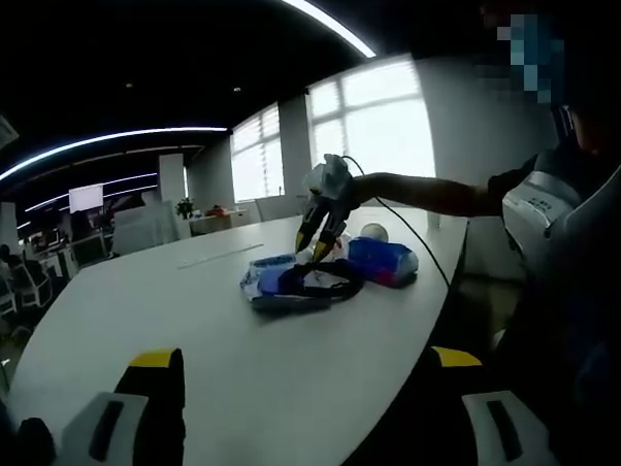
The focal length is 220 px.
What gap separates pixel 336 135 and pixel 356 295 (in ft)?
9.588

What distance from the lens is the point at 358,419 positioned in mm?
110

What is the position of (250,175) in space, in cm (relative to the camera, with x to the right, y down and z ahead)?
(-124.8, -119.7, 431.6)

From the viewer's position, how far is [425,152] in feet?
6.769

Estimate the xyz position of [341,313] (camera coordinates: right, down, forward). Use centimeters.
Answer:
(4.0, 10.3, 26.4)

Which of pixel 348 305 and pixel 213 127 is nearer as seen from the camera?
pixel 348 305

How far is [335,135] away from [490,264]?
2.569 metres

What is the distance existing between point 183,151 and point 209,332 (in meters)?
6.908

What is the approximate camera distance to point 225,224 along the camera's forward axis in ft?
11.022

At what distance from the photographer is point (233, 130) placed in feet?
14.839

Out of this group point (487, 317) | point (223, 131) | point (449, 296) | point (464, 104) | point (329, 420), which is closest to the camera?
point (329, 420)

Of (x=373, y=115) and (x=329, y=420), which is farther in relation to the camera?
(x=373, y=115)

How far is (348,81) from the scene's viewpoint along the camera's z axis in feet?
8.180

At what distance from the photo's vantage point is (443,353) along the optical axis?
0.259 feet

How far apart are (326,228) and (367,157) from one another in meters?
2.466

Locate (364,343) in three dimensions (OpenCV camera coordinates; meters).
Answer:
(0.056, 0.113, 0.199)

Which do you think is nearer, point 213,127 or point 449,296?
point 449,296

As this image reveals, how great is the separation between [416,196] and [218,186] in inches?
219.73

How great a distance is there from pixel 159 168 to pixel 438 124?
6.342m

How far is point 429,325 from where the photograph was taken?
0.208 meters

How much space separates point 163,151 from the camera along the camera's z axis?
191.39 inches

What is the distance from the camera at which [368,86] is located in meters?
2.317

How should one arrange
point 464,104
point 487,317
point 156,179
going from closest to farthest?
point 487,317, point 464,104, point 156,179
